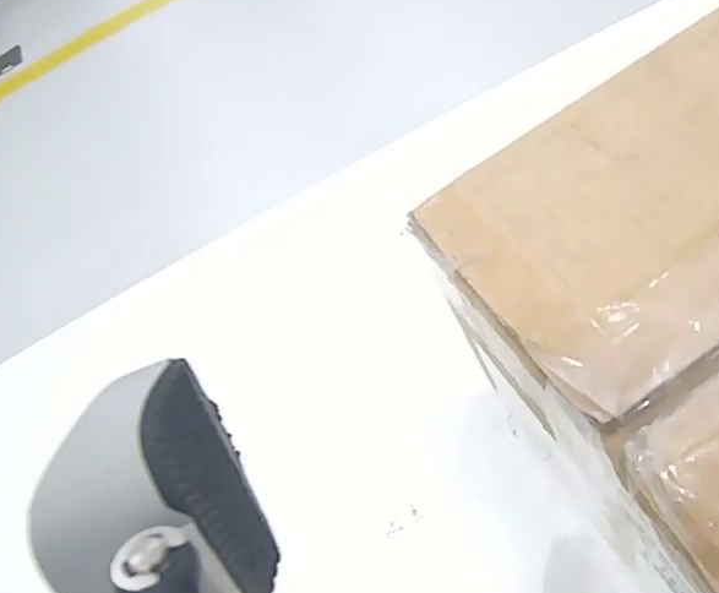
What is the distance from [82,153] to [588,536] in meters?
1.762

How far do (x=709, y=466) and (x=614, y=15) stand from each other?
1541 mm

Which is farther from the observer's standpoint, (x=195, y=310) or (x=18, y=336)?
(x=18, y=336)

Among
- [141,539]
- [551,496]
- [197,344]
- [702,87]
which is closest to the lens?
[141,539]

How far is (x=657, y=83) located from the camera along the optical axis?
0.225 metres

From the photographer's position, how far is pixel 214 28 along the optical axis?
188.3cm

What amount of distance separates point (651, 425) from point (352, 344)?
269mm

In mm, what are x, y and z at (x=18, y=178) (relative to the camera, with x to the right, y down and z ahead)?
(-887, -303, 1803)

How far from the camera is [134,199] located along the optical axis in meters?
1.595

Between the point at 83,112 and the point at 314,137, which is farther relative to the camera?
the point at 83,112

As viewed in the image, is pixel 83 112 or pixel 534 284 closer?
pixel 534 284

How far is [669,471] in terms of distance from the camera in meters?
0.150

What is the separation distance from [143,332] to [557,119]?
0.360m

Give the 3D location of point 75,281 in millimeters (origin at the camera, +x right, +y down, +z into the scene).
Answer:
(-636, -28, 1505)

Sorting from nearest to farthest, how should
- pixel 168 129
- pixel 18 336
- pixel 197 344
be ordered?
pixel 197 344 < pixel 18 336 < pixel 168 129

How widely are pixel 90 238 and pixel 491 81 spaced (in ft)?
3.336

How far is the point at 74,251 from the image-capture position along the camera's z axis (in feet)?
5.125

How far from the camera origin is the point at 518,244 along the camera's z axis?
0.209 m

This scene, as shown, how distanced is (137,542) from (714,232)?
0.191 metres

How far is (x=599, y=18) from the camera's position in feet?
4.634

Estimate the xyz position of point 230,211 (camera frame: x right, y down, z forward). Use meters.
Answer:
(-0.282, -0.187, 1.456)

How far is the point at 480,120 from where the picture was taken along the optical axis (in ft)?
1.553

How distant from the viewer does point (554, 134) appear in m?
0.228
